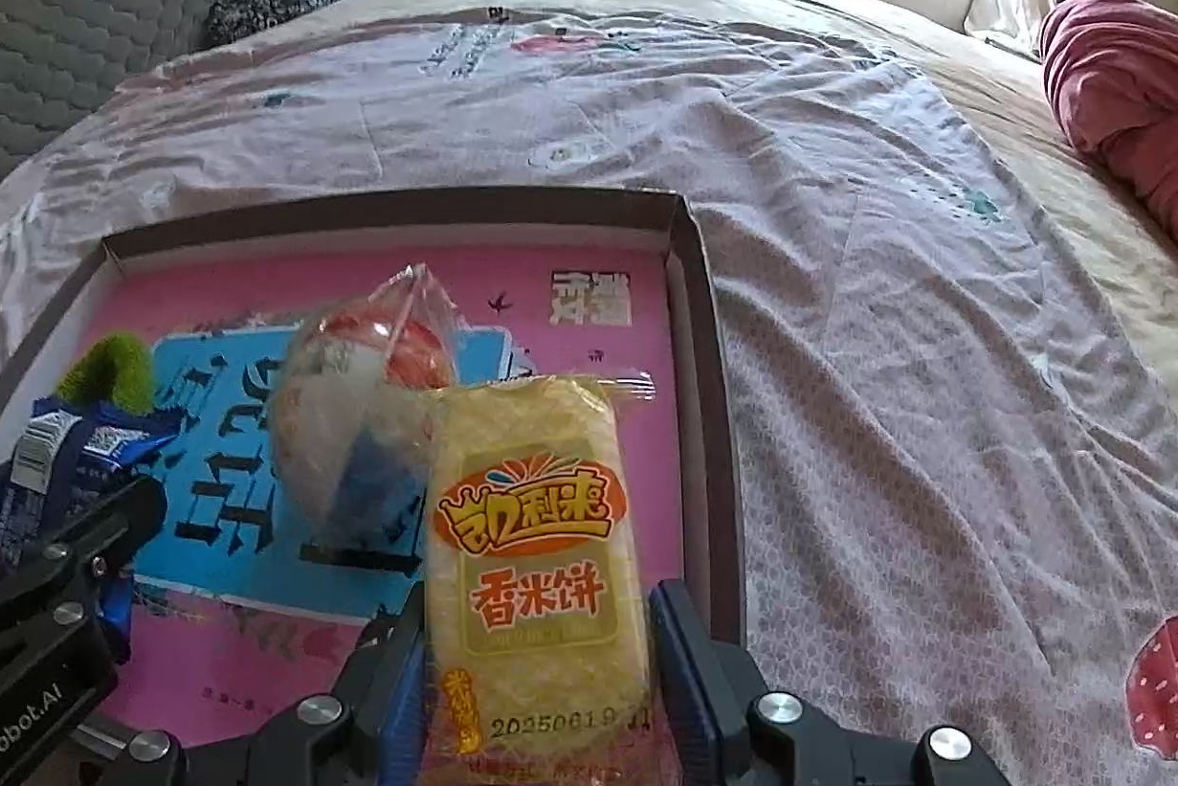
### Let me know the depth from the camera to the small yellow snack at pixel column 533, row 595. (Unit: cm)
about 9.7 cm

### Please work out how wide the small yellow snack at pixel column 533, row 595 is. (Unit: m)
about 0.037 m

